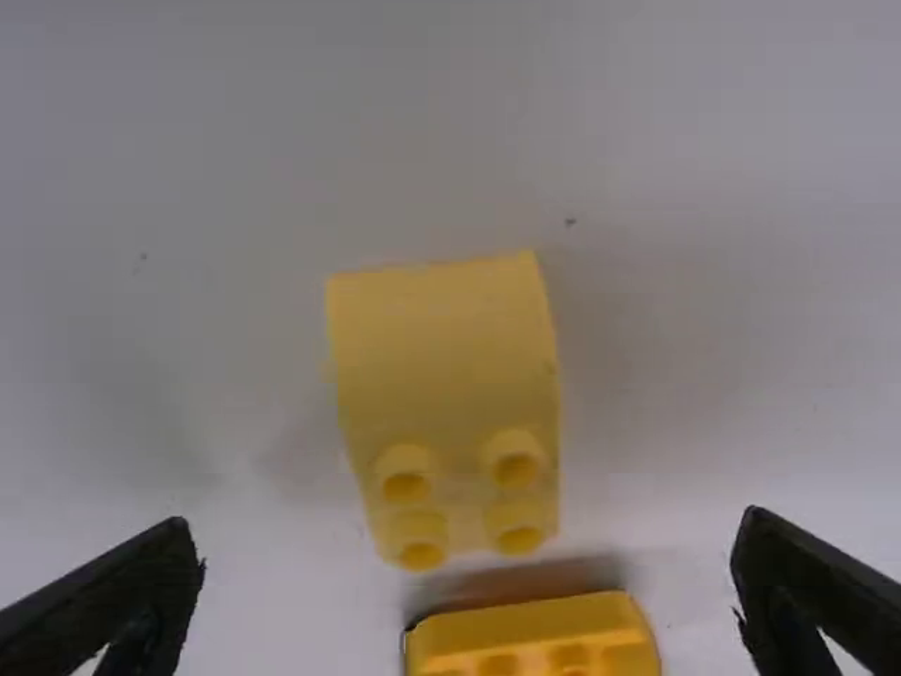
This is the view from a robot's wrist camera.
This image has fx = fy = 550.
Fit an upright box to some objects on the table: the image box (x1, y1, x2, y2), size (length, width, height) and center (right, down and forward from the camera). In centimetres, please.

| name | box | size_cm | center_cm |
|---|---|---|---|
| yellow toy block | [327, 251, 559, 570] | [4.5, 3.2, 2.3] | [0.0, 1.3, 9.0] |

